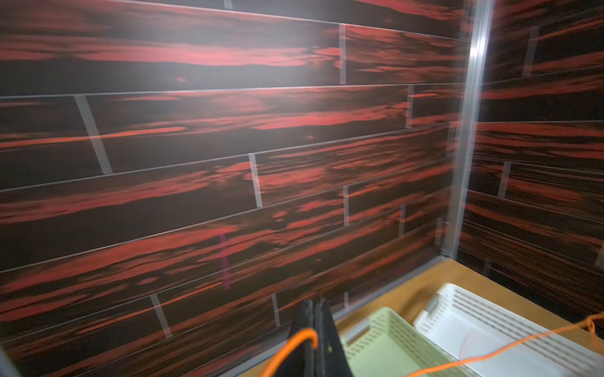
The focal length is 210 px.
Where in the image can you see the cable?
(299,338)

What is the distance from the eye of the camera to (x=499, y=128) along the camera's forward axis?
0.66m

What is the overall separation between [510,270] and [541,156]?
0.36m

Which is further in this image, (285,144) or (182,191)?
(285,144)

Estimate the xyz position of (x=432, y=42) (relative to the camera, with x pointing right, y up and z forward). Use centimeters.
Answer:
(32.8, 38.2, 57.6)

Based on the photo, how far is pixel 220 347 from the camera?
512 mm

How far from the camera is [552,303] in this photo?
629mm

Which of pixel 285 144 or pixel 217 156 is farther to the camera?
pixel 285 144

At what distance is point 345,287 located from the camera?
660mm

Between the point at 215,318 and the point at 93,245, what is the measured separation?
0.27m

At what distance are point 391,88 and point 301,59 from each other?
258 millimetres

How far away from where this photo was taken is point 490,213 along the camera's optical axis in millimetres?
728

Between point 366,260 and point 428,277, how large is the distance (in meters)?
0.26

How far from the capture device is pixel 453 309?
61.1 centimetres

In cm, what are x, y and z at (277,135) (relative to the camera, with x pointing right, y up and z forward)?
(-7.0, 11.1, 44.2)

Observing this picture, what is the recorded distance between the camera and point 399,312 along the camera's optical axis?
2.082ft

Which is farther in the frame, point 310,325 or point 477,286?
point 477,286

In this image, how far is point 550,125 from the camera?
56.1 centimetres
